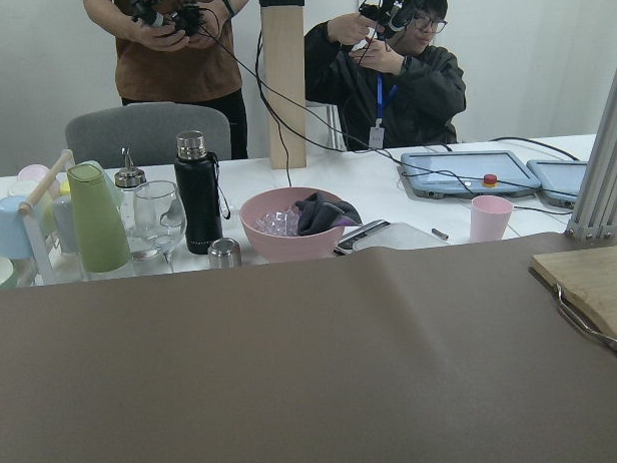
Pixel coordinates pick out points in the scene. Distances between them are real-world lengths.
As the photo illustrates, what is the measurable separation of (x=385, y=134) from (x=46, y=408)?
1.286m

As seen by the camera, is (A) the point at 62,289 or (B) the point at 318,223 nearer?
(A) the point at 62,289

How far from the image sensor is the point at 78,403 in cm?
47.0

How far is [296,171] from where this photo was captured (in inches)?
48.46

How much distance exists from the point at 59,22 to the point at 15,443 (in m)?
2.208

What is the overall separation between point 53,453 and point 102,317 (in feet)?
0.617

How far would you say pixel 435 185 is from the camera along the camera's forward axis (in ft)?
3.567

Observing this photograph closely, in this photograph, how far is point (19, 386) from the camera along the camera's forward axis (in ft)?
1.609

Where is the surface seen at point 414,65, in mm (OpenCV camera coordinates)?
(302, -474, 1330)

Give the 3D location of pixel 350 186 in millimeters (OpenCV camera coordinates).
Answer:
(102, -110, 1148)

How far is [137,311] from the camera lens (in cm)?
59.1

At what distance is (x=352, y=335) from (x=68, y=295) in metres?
0.379

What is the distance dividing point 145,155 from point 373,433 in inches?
43.00

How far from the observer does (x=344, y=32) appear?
1.208 m

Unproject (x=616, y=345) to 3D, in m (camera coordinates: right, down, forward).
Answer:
(0.344, 0.127, 0.516)

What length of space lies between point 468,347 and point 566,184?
72.3 cm

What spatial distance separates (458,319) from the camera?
57.1 centimetres

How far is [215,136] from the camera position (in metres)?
1.322

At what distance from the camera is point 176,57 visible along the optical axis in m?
1.393

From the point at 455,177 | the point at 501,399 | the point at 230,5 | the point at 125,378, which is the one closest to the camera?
the point at 501,399

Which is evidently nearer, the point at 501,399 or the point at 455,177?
the point at 501,399

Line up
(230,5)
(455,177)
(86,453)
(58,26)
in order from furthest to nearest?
(58,26) > (230,5) > (455,177) > (86,453)

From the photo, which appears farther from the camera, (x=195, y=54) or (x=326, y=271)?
(x=195, y=54)
